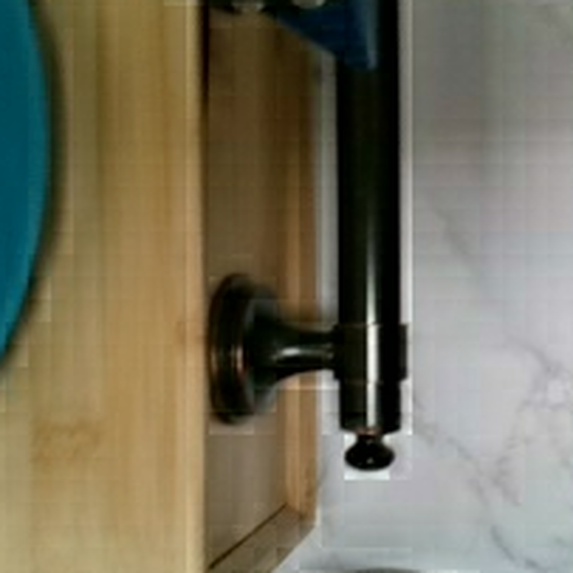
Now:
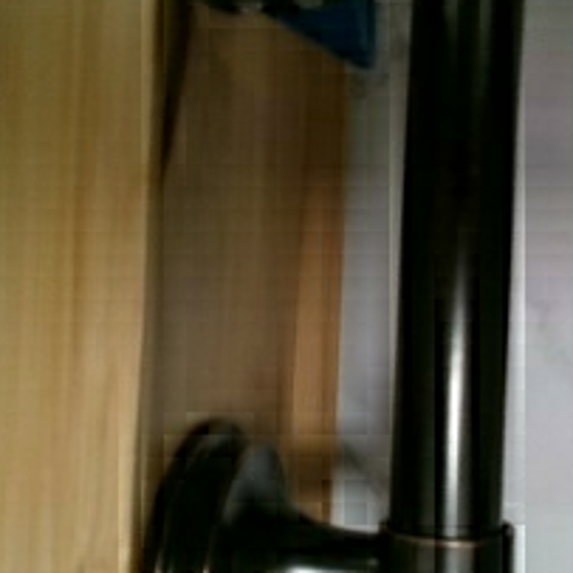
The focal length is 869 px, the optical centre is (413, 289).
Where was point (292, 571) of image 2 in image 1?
[284, 351]
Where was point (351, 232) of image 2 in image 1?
[318, 173]
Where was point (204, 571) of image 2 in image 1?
[238, 348]
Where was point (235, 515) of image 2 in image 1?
[252, 319]
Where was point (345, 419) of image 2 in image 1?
[319, 296]
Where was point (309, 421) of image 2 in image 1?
[296, 293]
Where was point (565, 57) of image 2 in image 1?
[455, 49]
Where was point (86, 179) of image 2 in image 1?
[169, 134]
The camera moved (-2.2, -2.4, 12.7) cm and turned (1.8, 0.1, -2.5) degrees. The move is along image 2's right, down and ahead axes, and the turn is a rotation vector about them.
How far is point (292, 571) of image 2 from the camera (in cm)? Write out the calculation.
Match in image 1: (284, 351)
Lens distortion: small
Corrected for the turn = (284, 351) rotated by (-1.8, -0.1, 2.5) degrees = (279, 373)
Disparity in y = 373 - 571 = -198 px
Pixels from centre = 373 - 289 = 84 px
Depth = (focal length * move down - pixels from centre * move ahead) / disparity = (869 * (-2.4) - 84 * 12.7) / (-198) = (-2085.6 - 1066.8) / (-198) = -3152.4 / (-198) = 15.9 cm
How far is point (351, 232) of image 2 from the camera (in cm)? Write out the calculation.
Match in image 1: (318, 173)
Lens distortion: small
Corrected for the turn = (318, 173) rotated by (-1.8, -0.1, 2.5) degrees = (321, 197)
Disparity in y = 197 - 232 = -35 px
Pixels from centre = 197 - 289 = -92 px
Depth = (focal length * move down - pixels from centre * move ahead) / disparity = (869 * (-2.4) - (-92) * 12.7) / (-35) = (-2085.6 - (-1168.4)) / (-35) = -917.2 / (-35) = 26.2 cm
